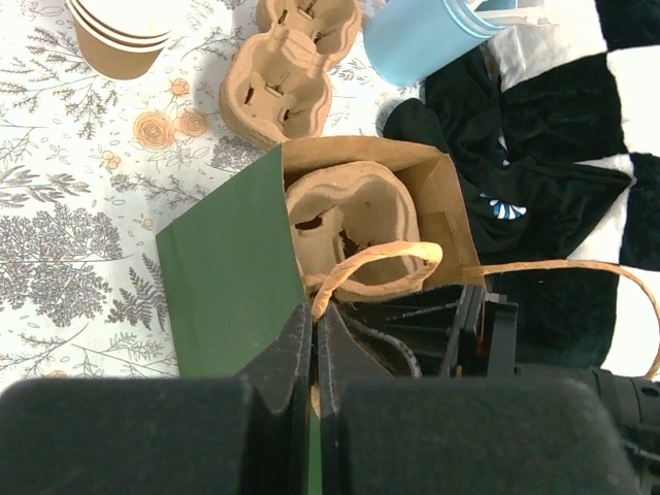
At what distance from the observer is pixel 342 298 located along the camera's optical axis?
26.1 cm

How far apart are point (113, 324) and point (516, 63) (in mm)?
608

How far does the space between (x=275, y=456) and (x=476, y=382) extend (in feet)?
0.095

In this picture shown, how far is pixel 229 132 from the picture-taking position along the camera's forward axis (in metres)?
0.480

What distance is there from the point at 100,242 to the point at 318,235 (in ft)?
0.774

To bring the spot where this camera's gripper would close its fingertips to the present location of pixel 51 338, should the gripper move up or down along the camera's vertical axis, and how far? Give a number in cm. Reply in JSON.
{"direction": "down", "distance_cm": 5.8}

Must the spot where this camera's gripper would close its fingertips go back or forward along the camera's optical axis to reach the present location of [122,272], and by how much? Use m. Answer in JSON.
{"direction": "forward", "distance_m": 0.262}

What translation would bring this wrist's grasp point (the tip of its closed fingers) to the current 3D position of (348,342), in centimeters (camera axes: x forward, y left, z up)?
(-4.4, -0.8, -0.2)

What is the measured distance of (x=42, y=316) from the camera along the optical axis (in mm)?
375

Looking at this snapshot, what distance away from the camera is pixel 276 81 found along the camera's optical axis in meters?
0.473

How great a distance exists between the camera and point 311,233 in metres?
0.283

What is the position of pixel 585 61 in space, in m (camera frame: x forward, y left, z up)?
(0.571, -0.328, 0.239)

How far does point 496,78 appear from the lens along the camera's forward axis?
66.7cm

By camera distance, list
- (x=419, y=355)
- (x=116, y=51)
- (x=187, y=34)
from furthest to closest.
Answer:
(x=187, y=34) > (x=116, y=51) > (x=419, y=355)

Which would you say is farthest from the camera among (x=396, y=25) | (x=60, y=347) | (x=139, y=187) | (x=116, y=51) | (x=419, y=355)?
(x=396, y=25)

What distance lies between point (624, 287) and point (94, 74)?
25.22 inches

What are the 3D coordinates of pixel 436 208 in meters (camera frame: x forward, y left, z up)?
(0.291, -0.070, 0.025)

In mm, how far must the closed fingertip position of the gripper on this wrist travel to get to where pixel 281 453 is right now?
96

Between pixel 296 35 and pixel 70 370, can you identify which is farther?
pixel 296 35

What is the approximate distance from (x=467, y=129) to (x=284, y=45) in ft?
0.886

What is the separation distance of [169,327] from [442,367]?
1.049 feet

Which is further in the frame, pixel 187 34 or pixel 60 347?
pixel 187 34

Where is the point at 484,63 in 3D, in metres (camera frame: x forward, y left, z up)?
(0.669, -0.232, 0.277)

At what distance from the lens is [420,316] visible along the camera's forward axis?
0.230 metres

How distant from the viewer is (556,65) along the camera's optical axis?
58.7 cm

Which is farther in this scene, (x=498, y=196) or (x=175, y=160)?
(x=498, y=196)

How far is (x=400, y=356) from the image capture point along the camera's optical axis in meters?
0.199
